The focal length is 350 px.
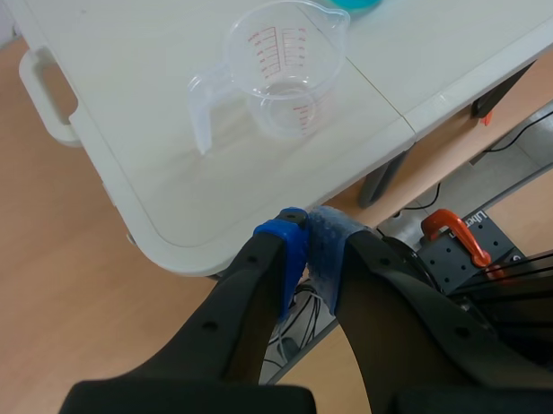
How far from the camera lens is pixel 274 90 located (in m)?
0.349

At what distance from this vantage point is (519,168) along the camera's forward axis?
1.336m

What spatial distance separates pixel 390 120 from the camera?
1.105 ft

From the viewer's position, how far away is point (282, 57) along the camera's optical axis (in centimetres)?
32.7

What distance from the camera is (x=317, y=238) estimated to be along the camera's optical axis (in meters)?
0.123

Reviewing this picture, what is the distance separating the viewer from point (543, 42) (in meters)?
0.354

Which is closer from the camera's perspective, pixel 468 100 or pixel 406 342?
pixel 406 342

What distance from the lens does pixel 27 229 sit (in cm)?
56.2

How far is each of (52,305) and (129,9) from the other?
0.427 metres

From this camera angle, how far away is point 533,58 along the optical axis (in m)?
0.357

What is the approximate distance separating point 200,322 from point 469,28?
16.44 inches

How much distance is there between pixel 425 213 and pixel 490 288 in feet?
2.939

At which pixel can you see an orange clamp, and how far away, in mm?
(457, 232), 489 mm

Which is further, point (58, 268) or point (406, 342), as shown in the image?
point (58, 268)

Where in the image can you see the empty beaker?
(282, 66)

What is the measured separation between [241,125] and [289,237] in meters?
0.256

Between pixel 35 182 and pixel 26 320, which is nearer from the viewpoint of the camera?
pixel 26 320

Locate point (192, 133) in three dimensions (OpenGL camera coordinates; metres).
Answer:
(-0.081, 0.071, -0.344)

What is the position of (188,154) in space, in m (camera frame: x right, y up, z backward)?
(-0.083, 0.050, -0.336)
